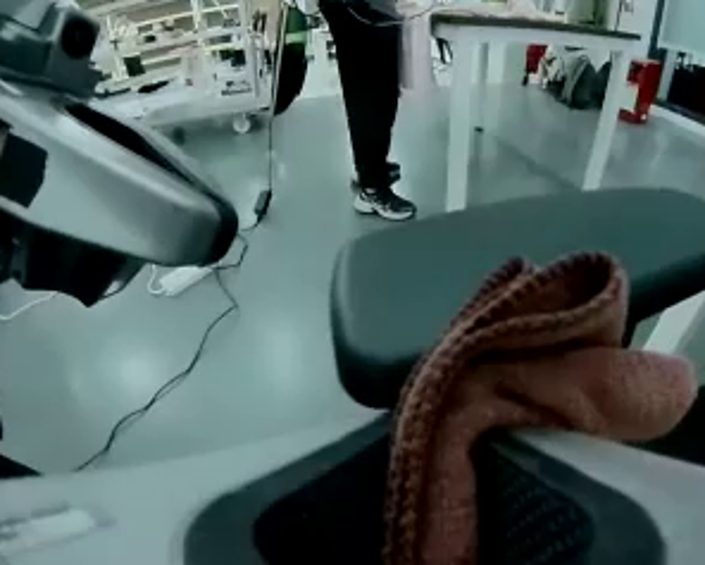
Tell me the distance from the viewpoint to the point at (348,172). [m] ~1.786 metres
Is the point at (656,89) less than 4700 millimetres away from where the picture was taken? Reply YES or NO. YES
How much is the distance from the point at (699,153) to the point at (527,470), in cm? ~288.3 centimetres
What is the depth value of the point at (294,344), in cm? ~101.2 centimetres
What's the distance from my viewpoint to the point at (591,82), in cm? ~225.7 centimetres
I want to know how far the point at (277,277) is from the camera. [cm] ~123.3 centimetres
